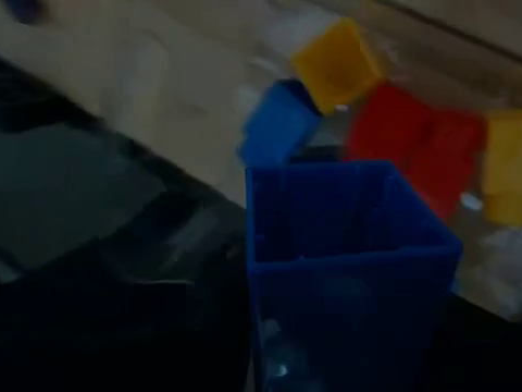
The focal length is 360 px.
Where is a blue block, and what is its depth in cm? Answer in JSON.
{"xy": [368, 278], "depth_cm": 6.0}
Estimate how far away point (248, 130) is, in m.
0.22
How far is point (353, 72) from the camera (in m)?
0.16
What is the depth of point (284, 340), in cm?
6.7
